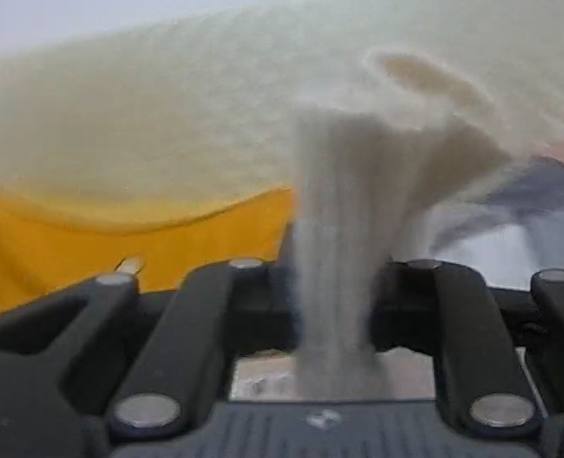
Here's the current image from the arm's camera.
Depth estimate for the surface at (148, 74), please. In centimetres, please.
116 centimetres
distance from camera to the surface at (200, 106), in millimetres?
1160 millimetres
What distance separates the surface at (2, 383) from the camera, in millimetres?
64 millimetres
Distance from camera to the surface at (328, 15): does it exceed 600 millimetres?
yes
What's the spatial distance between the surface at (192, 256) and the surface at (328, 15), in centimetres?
52 centimetres
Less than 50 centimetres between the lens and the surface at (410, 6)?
no
